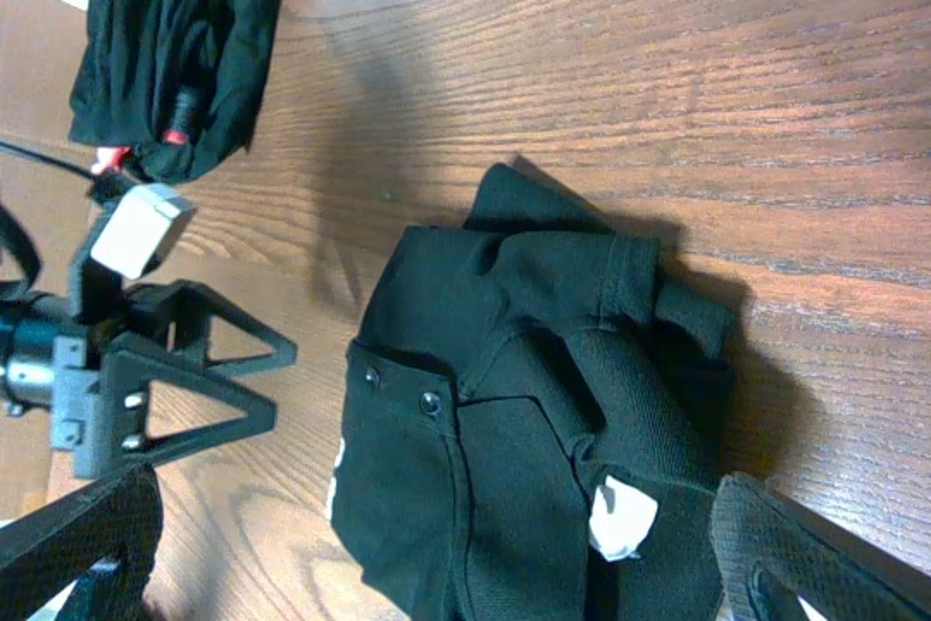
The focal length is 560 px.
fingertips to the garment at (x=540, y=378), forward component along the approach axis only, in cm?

Approx. 14.1 centimeters

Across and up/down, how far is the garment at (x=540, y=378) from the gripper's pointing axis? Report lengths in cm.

Right 4.4 centimeters and down 6.0 centimeters

